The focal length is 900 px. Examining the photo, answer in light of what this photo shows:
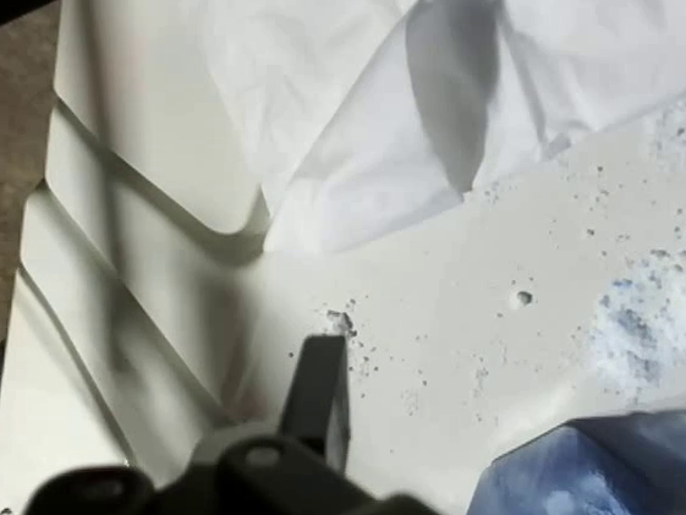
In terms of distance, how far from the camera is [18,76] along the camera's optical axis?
5.167 feet

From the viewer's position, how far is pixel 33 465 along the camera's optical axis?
1.973 feet

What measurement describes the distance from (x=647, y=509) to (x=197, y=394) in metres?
0.20

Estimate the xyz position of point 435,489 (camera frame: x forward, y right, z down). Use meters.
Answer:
(0.387, 0.041, 0.101)

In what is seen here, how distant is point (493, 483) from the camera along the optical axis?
13.23 inches

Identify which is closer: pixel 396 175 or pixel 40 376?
pixel 396 175

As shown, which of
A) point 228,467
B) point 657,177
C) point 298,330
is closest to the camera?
point 228,467

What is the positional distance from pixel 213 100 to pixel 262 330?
9.4 cm

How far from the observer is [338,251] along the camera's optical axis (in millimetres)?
317

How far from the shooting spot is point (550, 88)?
0.806 ft

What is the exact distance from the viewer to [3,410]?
609 millimetres

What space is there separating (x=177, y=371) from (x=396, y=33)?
0.22m

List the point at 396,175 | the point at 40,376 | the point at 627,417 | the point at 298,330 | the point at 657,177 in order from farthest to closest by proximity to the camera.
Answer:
the point at 40,376 → the point at 298,330 → the point at 627,417 → the point at 396,175 → the point at 657,177

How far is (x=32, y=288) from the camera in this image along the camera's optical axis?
0.51 m

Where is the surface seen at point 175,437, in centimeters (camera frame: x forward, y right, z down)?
(43.8, -7.9, 8.6)

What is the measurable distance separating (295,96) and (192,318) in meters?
0.14

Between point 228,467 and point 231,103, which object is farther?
point 231,103

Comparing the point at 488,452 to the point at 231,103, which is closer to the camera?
the point at 231,103

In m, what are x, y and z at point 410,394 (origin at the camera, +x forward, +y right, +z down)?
(0.351, 0.027, 0.054)

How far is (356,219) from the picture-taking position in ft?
0.99

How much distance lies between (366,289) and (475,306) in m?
0.04

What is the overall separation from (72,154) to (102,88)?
0.178 feet

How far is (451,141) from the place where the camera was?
0.27 metres
